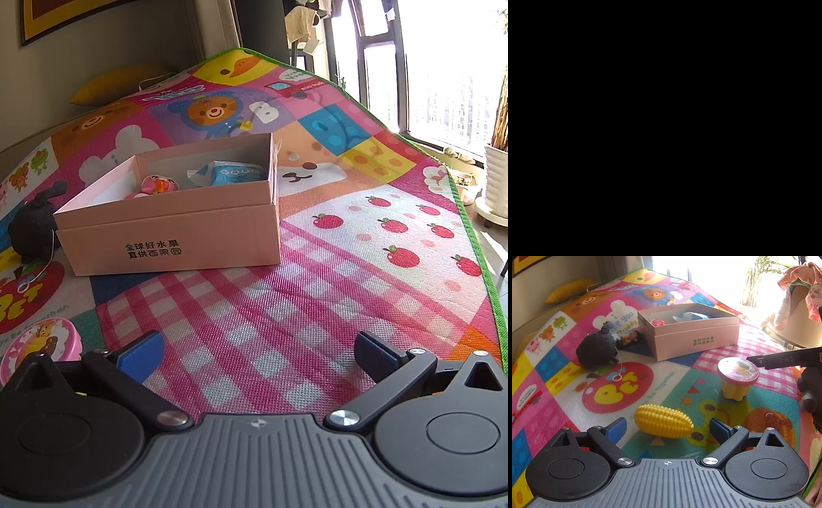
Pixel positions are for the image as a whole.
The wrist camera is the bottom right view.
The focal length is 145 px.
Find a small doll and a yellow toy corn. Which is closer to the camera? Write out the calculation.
Small doll: pixel (629, 338), depth ≈ 33.7 cm
Yellow toy corn: pixel (663, 423), depth ≈ 12.5 cm
Comparison: 12.5 < 33.7
Closer to the camera: yellow toy corn
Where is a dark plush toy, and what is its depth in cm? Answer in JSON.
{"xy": [597, 349], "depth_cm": 25.2}
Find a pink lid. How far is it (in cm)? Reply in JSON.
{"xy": [737, 380], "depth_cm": 14.8}
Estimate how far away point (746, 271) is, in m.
1.118
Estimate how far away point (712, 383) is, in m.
0.213
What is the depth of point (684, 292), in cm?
51.8
